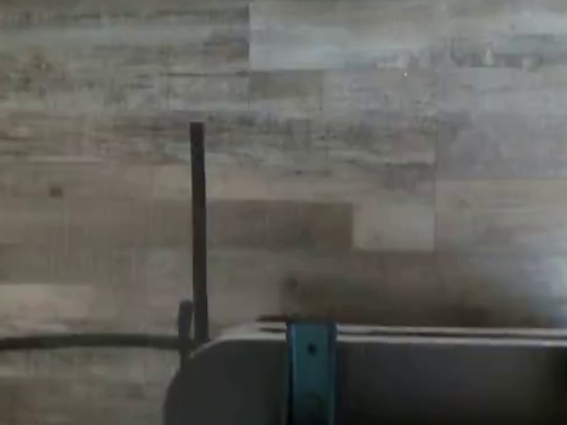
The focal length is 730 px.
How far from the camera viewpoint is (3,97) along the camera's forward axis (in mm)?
1031

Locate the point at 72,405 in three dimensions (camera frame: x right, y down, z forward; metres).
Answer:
(-0.289, 0.264, 1.018)

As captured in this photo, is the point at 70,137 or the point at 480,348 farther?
the point at 70,137

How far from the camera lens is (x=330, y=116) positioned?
96.0 centimetres

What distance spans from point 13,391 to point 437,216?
62.8cm

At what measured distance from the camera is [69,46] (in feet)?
3.33

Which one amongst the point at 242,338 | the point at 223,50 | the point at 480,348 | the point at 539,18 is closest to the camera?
the point at 480,348

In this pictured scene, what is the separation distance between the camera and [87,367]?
1014 millimetres

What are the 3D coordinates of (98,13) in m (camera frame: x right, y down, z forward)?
(-0.248, -0.267, 1.009)

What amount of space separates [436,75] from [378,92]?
77mm

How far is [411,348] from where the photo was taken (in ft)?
2.04

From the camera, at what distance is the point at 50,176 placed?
1.02 m

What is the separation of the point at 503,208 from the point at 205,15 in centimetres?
46.8

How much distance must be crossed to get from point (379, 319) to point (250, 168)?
263 millimetres

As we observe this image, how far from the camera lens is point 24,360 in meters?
1.03

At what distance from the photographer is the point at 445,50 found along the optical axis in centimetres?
93.7

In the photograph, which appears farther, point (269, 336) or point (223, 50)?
point (223, 50)

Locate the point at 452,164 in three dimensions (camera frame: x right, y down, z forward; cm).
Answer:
(21.8, -6.3, 93.3)

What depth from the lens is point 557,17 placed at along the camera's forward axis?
91.5 cm

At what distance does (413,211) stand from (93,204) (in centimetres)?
43.2

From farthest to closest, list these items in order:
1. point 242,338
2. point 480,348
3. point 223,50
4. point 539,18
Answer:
point 223,50 → point 539,18 → point 242,338 → point 480,348

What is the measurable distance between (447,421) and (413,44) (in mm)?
516

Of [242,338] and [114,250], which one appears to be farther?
[114,250]
